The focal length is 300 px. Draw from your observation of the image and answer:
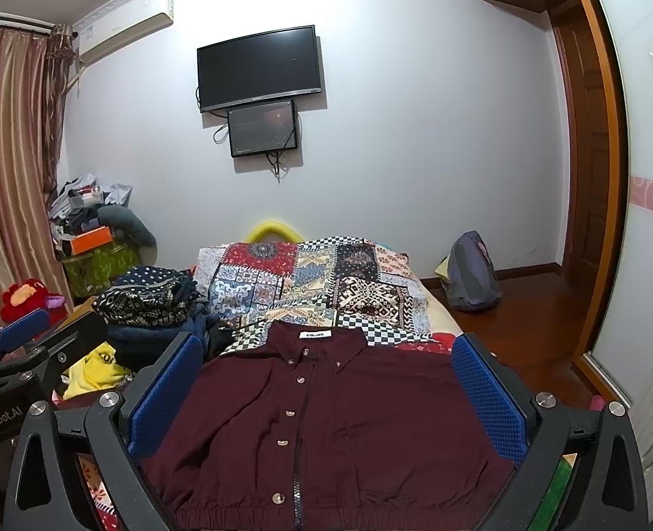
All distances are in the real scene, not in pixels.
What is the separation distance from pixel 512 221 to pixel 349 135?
120.9cm

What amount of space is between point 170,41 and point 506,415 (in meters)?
2.188

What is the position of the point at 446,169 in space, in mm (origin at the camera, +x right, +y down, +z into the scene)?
(712, -564, 1595)

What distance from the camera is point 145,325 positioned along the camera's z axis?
20.25 inches

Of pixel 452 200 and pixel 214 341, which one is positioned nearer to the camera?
pixel 214 341

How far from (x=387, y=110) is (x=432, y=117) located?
0.270 metres

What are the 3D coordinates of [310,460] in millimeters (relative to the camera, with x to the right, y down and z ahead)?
(-17, 217, 278)

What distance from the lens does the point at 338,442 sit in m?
0.322

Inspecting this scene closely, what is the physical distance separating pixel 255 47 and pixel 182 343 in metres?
1.765

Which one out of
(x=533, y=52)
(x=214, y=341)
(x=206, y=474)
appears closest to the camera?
(x=206, y=474)

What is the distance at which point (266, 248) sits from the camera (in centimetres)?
105.0

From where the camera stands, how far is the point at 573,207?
4.904 ft

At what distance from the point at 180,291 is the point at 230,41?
1.535 meters

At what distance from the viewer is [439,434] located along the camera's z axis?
336 millimetres

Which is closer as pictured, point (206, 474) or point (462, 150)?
point (206, 474)

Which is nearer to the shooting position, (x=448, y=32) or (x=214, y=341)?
(x=214, y=341)

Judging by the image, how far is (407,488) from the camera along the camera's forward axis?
23.7cm

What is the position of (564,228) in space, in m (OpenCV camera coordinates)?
(1.740, -0.250, 1.650)

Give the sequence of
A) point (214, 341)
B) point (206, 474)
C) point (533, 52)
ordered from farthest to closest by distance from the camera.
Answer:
point (533, 52) → point (214, 341) → point (206, 474)

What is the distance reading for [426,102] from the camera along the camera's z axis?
1.456 metres

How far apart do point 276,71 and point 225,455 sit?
1681 millimetres

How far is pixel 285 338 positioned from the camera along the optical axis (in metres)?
0.547

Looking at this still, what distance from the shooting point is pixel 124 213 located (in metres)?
1.521
